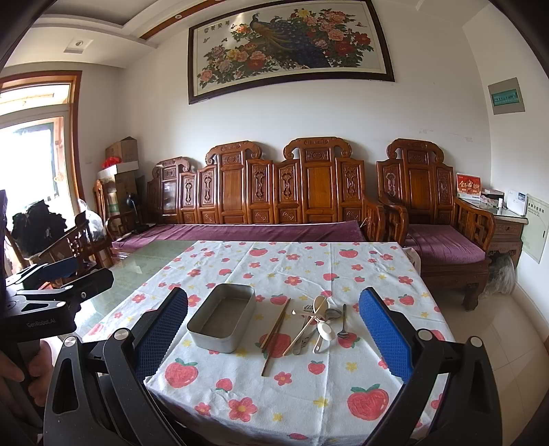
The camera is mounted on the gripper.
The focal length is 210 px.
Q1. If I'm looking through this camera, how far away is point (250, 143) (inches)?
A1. About 62.8 in

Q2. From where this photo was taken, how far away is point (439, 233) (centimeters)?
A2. About 108.9 cm

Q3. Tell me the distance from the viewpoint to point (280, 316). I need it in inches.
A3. About 20.6 in

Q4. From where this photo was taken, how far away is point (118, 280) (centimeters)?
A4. About 72.4 cm

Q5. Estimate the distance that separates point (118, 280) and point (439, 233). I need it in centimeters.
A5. About 183.1 cm

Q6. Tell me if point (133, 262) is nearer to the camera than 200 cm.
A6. Yes

